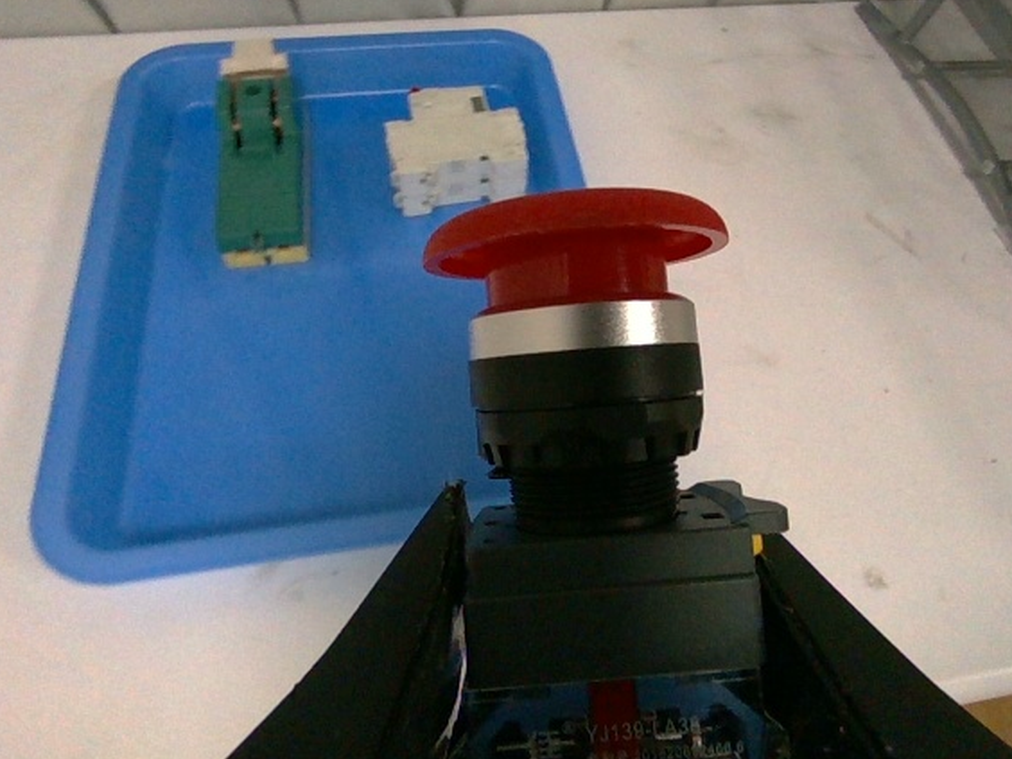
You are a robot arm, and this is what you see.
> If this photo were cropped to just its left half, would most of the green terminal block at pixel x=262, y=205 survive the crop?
yes
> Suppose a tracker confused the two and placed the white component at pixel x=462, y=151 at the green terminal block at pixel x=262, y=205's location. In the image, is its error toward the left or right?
left
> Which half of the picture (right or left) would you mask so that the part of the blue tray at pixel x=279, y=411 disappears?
left
